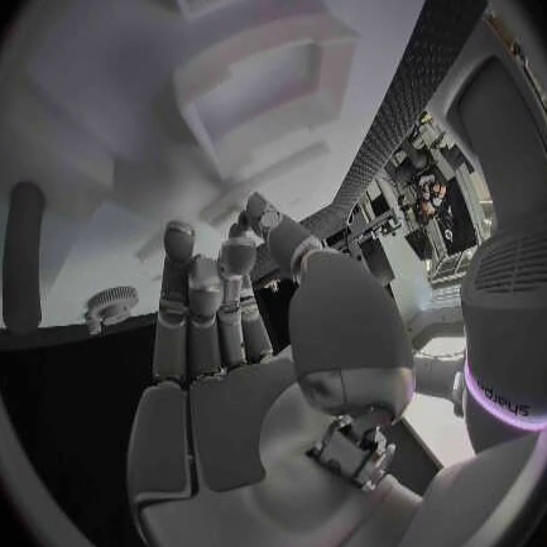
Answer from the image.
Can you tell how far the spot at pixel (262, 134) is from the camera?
7.9 centimetres
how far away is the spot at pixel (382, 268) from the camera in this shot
119.2 centimetres
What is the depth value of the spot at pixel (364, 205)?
131.9 centimetres
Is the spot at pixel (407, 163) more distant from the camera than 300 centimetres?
no
